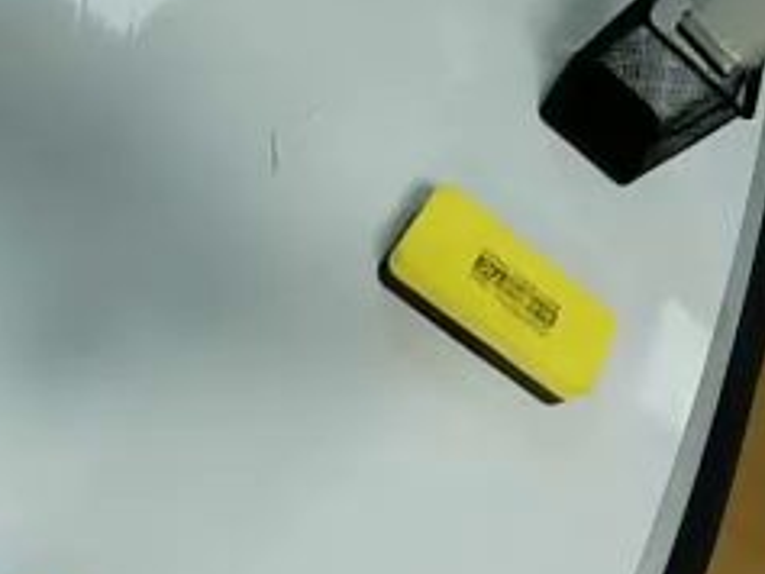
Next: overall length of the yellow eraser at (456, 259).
Roughly 4.3 inches.
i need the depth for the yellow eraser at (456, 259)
Roughly 11.4 inches.
